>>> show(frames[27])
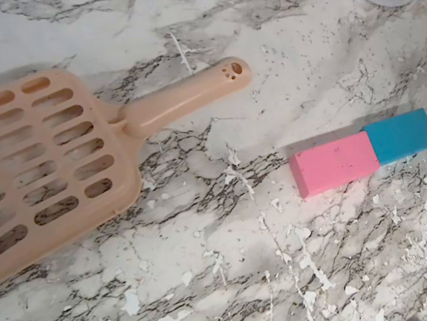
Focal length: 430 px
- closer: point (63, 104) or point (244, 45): Point (63, 104).
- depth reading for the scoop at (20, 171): 260 millimeters.
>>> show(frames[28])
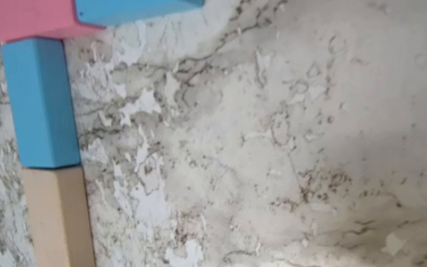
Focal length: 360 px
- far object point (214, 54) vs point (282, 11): Point (214, 54).
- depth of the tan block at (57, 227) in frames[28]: 207 millimeters.
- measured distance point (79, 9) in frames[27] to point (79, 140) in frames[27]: 99 millimeters.
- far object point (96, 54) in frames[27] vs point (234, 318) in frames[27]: Point (96, 54) in frames[27].
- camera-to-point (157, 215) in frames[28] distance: 182 millimeters.
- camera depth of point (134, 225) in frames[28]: 193 millimeters.
